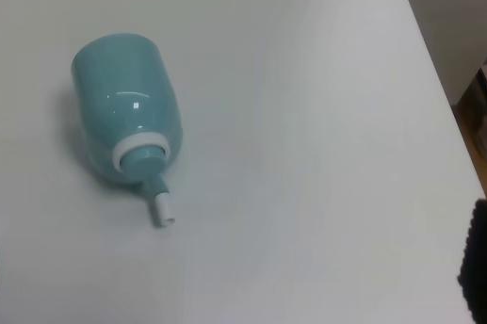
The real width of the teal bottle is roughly 63mm.
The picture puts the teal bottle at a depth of 342mm.
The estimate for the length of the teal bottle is 112mm.
